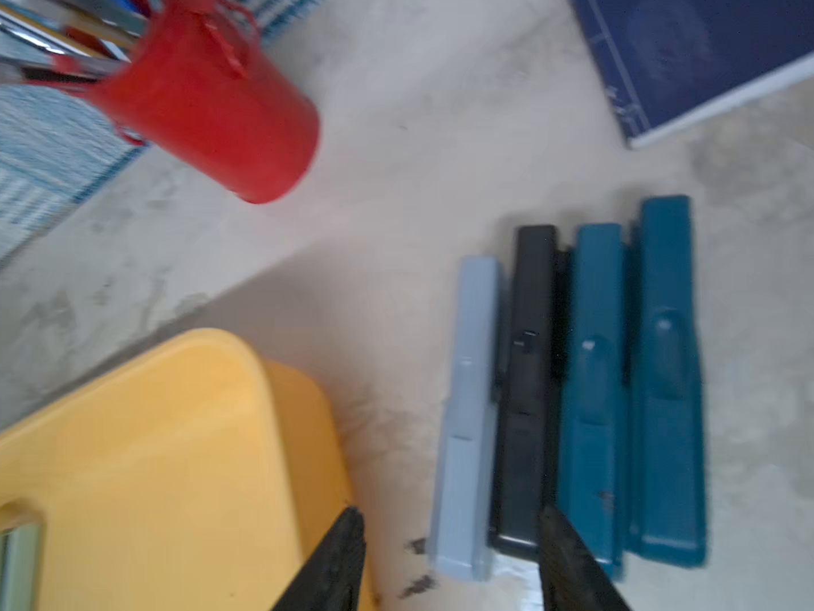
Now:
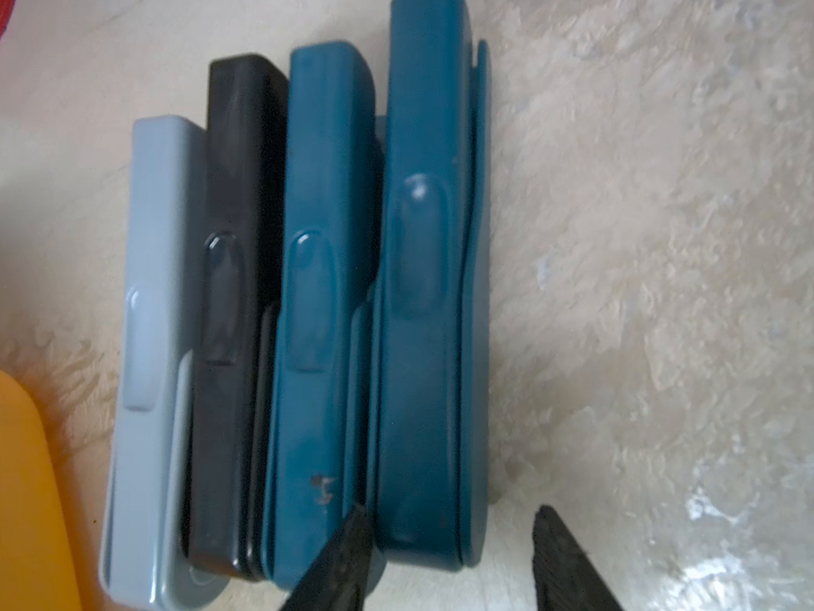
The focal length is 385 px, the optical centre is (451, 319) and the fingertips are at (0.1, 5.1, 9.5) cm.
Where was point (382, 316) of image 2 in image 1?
[641, 395]
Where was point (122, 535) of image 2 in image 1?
[447, 522]
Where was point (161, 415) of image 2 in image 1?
[479, 444]
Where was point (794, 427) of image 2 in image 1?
out of view
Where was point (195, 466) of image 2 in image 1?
[505, 480]
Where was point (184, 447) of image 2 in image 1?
[493, 466]
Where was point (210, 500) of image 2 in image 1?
[518, 502]
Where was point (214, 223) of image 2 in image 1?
[522, 326]
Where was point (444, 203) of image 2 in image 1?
[687, 328]
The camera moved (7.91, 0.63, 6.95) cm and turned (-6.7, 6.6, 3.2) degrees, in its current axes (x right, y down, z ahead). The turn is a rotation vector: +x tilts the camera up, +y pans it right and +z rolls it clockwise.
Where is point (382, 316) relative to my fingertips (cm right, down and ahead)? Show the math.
In image 1: (641, 395)
Lens distortion: small
Corrected for the turn = (641, 395) rotated by (6.7, -6.6, -3.2) degrees = (589, 338)
Disparity in x = 589 - 382 = 207 px
Pixels from centre = 589 - 451 = 138 px
Depth = (focal length * move right - pixels from centre * move ahead) / disparity = (385 * 7.91 - 138 * 6.95) / 207 = (3045.35 - 959.1) / 207 = 2086.25 / 207 = 10.1 cm
Right of the camera = (x - centre x) * depth / focal length = (382 - 451) * 10.1 / 385 = -1.8 cm
Down from the camera = (y - centre y) * depth / focal length = (316 - 319) * 10.1 / 385 = -0.1 cm
From the fingertips = (right, down, depth) - fingertips = (-1.8, -0.1, 10.1) - (0.1, 5.1, 9.5) = (-1.9, -5.2, 0.6) cm
Between the fingers? no
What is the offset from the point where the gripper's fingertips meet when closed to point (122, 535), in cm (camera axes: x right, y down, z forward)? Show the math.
In image 1: (447, 522)
Lens distortion: small
Corrected for the turn = (447, 522) rotated by (6.7, -6.6, -3.2) degrees = (413, 470)
Disparity in x = 413 - 122 = 291 px
Pixels from centre = 413 - 451 = -38 px
Depth = (focal length * move right - pixels from centre * move ahead) / disparity = (385 * 7.91 - (-38) * 6.95) / 291 = (3045.35 - (-264.1)) / 291 = 3309.45 / 291 = 11.4 cm
Right of the camera ~ -9.8 cm
Down from the camera ~ 6.0 cm
From the fingertips = (right, down, depth) - fingertips = (-9.8, 6.0, 11.4) - (0.1, 5.1, 9.5) = (-9.9, 0.9, 1.9) cm
Between the fingers? no
